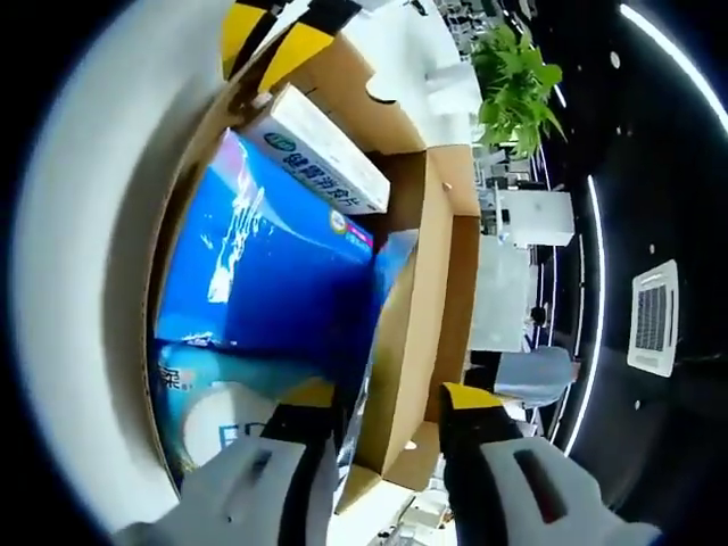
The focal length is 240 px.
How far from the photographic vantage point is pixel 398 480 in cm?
15.2

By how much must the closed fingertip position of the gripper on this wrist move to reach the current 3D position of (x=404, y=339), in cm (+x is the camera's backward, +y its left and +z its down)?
(-4.5, -0.6, -1.0)

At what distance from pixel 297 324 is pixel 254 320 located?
0.092 ft

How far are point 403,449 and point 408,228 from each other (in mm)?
220

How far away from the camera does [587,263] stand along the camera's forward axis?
3.177 m

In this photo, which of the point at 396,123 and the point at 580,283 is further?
the point at 580,283

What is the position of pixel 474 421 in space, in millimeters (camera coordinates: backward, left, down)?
(-73, -35, 53)

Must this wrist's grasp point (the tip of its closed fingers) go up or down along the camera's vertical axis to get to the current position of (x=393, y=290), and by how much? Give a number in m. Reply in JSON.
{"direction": "up", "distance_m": 0.046}

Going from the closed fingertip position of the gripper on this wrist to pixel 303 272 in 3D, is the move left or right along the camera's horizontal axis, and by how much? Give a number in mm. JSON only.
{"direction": "left", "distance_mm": 54}

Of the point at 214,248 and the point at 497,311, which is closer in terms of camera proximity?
the point at 214,248

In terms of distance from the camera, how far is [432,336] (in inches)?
10.20

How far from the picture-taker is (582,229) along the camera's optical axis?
331.5 centimetres

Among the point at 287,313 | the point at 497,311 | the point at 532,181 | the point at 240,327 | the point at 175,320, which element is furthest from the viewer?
the point at 532,181

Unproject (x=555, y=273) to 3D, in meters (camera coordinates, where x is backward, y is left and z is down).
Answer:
(-4.113, -3.696, -0.100)

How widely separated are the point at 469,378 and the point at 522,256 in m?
1.389

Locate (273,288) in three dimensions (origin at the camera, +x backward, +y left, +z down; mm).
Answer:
(-112, 53, 5)

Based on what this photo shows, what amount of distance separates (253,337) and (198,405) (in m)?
0.045

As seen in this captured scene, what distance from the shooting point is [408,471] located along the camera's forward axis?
0.549 feet

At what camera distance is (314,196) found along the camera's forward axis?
13.0cm

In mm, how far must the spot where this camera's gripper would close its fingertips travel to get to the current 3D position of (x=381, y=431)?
77

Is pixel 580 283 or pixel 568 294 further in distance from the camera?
pixel 568 294

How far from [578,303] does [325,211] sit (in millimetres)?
4961

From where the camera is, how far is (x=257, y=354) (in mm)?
106

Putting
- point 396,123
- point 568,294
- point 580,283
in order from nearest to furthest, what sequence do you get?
point 396,123 → point 580,283 → point 568,294

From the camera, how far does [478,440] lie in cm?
6.1

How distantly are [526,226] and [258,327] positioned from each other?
17.049 feet

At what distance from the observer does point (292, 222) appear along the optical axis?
118mm
